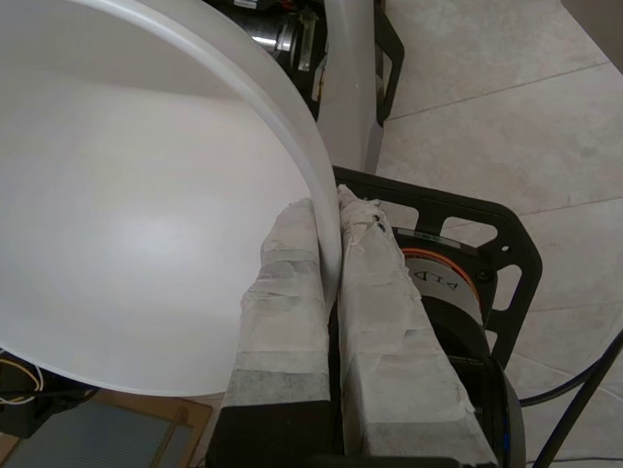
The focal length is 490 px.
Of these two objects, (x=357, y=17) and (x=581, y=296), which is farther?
(x=581, y=296)

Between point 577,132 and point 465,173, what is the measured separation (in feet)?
0.830

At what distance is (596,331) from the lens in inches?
56.46

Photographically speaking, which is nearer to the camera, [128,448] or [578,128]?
[578,128]

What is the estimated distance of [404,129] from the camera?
3.913 ft

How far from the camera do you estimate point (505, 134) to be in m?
1.152

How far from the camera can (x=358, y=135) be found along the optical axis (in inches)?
37.76

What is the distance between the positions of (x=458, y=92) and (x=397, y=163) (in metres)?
0.227

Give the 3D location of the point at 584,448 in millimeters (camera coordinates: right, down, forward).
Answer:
(939, 740, 1706)

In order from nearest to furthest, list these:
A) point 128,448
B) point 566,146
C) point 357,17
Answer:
point 357,17
point 566,146
point 128,448

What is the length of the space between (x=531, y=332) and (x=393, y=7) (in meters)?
1.010

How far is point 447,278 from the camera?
0.296m

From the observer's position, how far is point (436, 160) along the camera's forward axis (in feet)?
4.023

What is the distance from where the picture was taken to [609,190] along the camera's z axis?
118.4 centimetres

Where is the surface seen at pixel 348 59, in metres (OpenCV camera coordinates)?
(0.067, -0.324, 0.911)

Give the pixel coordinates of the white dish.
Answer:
(65,191)

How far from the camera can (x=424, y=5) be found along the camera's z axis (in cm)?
102.8

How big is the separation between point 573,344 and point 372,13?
3.781ft
